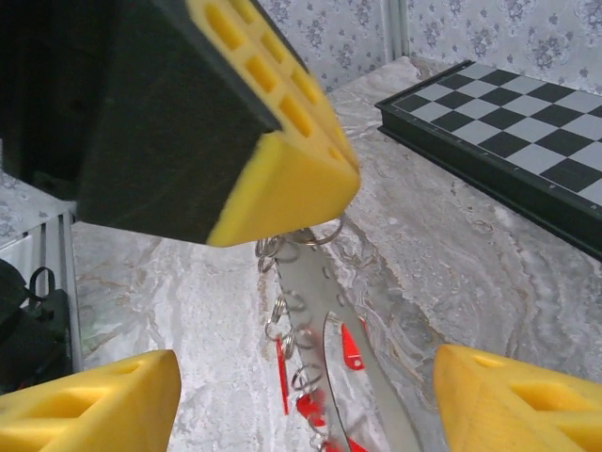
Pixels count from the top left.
Between the spot at (x=352, y=67) and the spot at (x=252, y=389), the one more in the foreground is the spot at (x=252, y=389).
Between the spot at (x=503, y=319) and the spot at (x=513, y=166), the one more in the foreground is the spot at (x=503, y=319).
Between the spot at (x=405, y=386) and the spot at (x=63, y=217), the one more in the foreground is the spot at (x=405, y=386).
The 3D distance between the spot at (x=252, y=389) and the spot at (x=63, y=217) comes to 0.498 metres.
